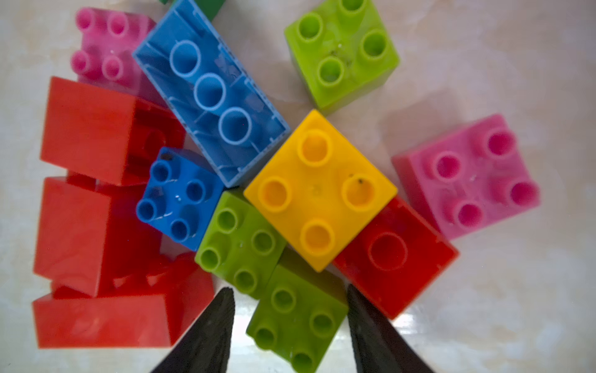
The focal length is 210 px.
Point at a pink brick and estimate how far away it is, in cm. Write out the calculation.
Position in the image: (467, 174)
Edge pixels: (448, 134), (487, 225)
Size in pixels = √((487 - 448)² + (225 - 134)²) = 99 px
Actual size ≈ 3.2 cm
Distance from the camera = focal length · actual size / size in pixels = 210 · 3.2 / 99 = 6.8 cm
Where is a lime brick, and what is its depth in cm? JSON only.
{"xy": [341, 51], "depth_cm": 7.6}
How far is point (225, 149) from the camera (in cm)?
8.9
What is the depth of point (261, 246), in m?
0.081
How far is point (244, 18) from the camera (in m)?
0.100
